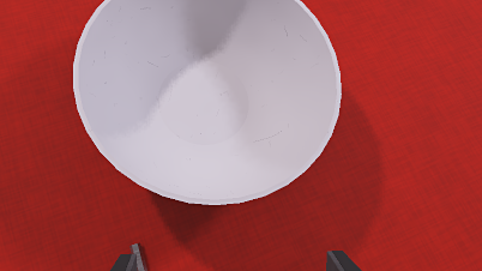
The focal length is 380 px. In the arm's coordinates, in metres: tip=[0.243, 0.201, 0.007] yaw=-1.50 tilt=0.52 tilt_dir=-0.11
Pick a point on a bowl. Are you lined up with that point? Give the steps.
Bowl: at (206, 83)
Spot straight below the gripper: (207, 266)
Offset right in the picture ~ 0.001 m
Offset up in the picture ~ 0.131 m
Picture right, in the arm's axes = (cos(yaw), sin(yaw)) = (cos(-1.50), sin(-1.50)) = (0.071, -0.997)
Picture up, in the arm's axes = (-sin(yaw), cos(yaw)) = (0.997, 0.071)
Move = offset right * picture right + offset up * picture up = 0.001 * (0.071, -0.997) + 0.131 * (0.997, 0.071) = (0.131, 0.008) m
New position = tip + move = (0.243, 0.201) + (0.131, 0.008) = (0.374, 0.209) m
Distance to move = sqrt(0.131**2 + 0.008**2) = 0.131 m
Lined up (within 0.02 m)? 0.131 >= 0.02, so no
